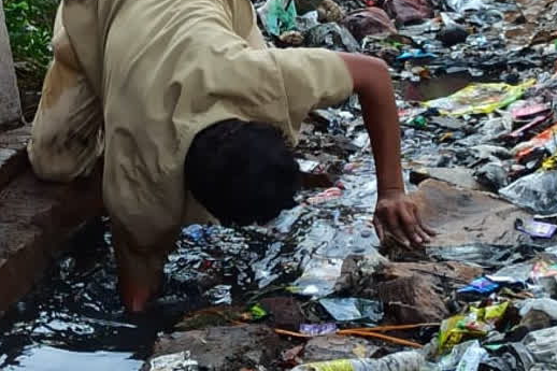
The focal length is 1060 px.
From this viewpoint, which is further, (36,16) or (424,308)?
(36,16)

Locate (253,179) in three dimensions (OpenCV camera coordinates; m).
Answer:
(-0.06, -0.02, 2.70)

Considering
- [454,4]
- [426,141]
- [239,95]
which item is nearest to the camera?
[239,95]

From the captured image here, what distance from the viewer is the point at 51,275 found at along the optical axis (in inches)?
157

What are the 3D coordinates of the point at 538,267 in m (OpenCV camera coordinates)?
(0.83, 0.26, 3.41)

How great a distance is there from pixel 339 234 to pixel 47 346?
1.24m

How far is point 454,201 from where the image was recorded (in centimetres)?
421

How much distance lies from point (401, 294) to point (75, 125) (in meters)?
1.33

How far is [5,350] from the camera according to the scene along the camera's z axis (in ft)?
11.5

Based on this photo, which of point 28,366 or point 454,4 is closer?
point 28,366

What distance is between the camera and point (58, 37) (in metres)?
3.65

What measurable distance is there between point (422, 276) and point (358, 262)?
24 cm

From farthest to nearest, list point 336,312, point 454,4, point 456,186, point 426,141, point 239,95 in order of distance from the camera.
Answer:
point 454,4 > point 426,141 > point 456,186 > point 336,312 > point 239,95

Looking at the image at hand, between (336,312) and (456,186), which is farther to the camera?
(456,186)

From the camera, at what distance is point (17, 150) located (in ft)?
13.5

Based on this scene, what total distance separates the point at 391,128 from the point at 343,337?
2.25 feet

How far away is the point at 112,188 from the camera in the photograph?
313 cm

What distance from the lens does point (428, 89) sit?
20.2ft

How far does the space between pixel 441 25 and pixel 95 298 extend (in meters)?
4.01

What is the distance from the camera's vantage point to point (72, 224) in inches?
166

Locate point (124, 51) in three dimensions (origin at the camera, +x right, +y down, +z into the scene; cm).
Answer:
(-45, -39, 306)

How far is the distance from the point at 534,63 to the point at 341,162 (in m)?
1.78

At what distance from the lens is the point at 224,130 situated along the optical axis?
2.78m
